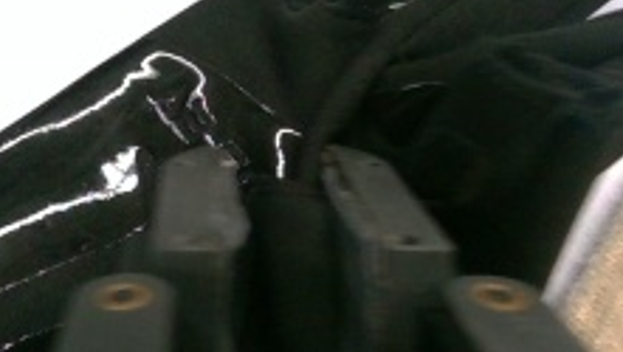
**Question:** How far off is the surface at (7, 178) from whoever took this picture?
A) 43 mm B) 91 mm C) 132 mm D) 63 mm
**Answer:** B) 91 mm

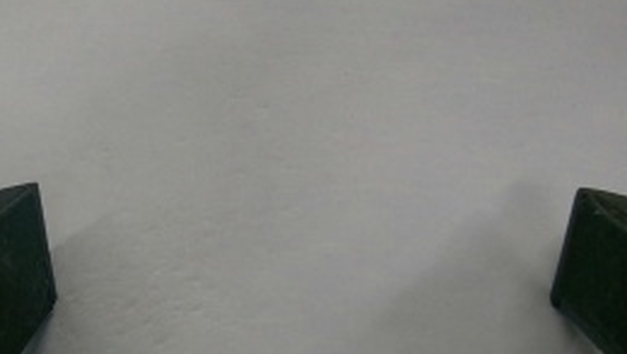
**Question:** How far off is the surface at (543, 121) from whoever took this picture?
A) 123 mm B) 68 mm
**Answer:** A) 123 mm

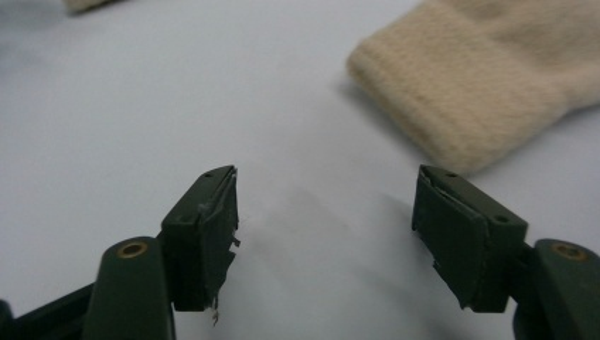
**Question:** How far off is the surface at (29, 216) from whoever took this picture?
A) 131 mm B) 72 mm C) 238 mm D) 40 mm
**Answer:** A) 131 mm

